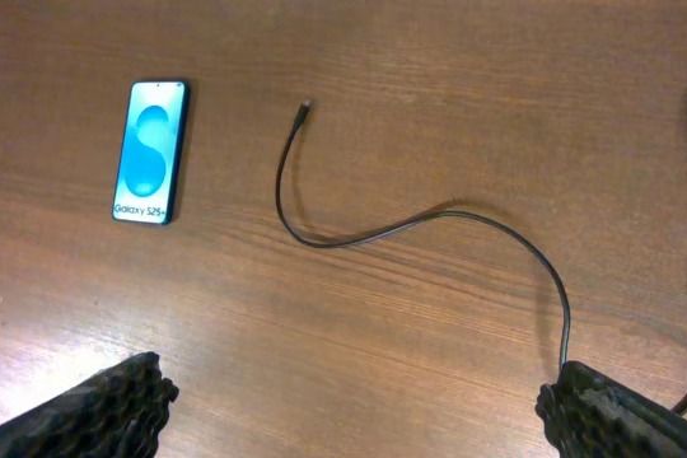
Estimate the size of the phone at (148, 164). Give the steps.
Real span ≈ 15.8 cm
Edges: (140, 221), (161, 81)
Span in pixels = √((161 − 140)² + (221 − 81)²) = 142 px
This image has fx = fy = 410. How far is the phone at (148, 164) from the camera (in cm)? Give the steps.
Depth = focal length × real span ÷ span in pixels = 410 × 15.8 ÷ 142 = 45.6 cm
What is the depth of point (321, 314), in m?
0.394
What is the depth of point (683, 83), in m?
0.339
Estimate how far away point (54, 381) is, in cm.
46.3
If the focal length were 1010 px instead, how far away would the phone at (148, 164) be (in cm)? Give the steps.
Depth = focal length × real span ÷ span in pixels = 1010 × 15.8 ÷ 142 = 112.4 cm
